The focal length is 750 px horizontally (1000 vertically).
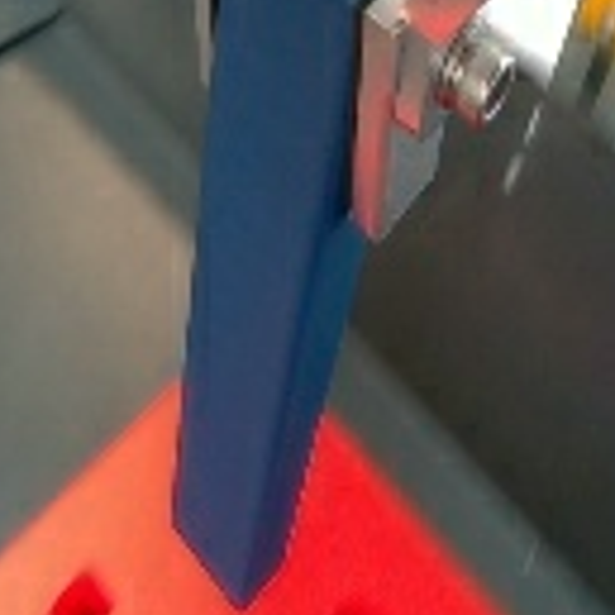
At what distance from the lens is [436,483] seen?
1.262 feet

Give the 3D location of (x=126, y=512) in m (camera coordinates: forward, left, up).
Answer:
(0.304, 0.074, -0.063)

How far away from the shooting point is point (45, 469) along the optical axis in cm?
35.9

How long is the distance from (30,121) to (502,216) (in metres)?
0.298

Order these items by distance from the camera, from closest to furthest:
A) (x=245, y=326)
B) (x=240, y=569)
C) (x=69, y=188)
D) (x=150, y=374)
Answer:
(x=245, y=326) < (x=240, y=569) < (x=150, y=374) < (x=69, y=188)

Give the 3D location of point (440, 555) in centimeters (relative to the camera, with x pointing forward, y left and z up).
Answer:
(31.3, -5.5, -7.7)

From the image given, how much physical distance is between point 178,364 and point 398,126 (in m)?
0.289

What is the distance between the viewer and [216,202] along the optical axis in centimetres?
15.9

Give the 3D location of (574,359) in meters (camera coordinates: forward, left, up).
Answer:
(0.339, -0.119, -0.017)

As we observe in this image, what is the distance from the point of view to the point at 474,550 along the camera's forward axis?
371mm

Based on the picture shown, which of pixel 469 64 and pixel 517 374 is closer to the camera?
pixel 469 64

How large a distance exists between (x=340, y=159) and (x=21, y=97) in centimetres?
39.8

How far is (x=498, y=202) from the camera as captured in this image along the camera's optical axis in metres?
0.344

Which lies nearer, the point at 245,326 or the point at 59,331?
the point at 245,326

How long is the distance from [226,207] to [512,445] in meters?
0.252

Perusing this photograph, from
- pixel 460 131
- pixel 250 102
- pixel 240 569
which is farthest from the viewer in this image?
pixel 460 131

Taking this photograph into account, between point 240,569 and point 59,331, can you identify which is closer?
point 240,569

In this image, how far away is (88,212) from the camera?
1.431ft

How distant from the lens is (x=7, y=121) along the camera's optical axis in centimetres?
46.2

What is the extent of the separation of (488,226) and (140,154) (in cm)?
22.6

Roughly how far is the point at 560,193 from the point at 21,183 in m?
0.305

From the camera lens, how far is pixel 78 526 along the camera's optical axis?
0.298 metres

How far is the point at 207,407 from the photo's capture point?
0.195 metres
